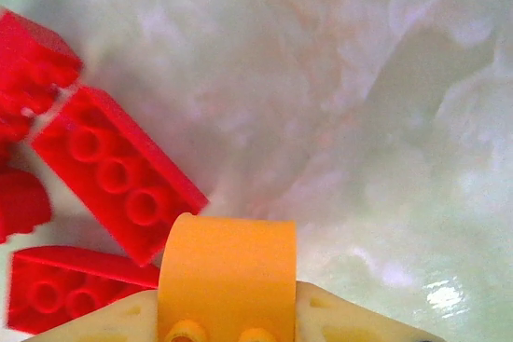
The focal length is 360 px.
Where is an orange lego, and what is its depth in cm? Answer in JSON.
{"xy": [226, 327], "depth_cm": 7.5}
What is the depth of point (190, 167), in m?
0.151
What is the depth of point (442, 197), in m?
0.135
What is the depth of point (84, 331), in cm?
7.1
